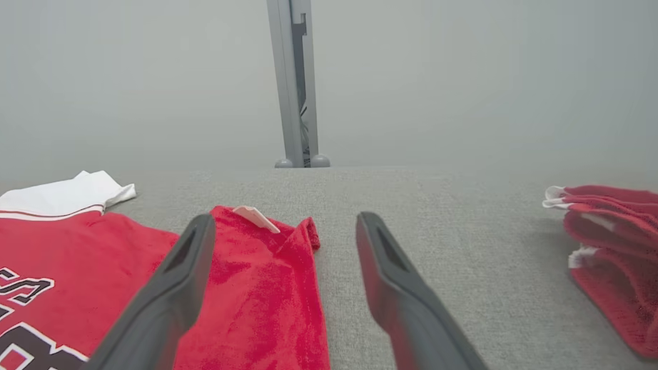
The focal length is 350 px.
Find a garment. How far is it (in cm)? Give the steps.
Location: (653, 263)
Opposite edges: (640, 191), (640, 354)
Size in pixels = 354 - 191 = 163 px
Physical size ≈ 8.7 cm
Depth = focal length * physical size / size in pixels = 350 * 8.7 / 163 = 18.7 cm
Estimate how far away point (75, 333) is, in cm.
21.0
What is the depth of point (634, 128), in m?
0.598
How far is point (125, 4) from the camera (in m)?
0.628
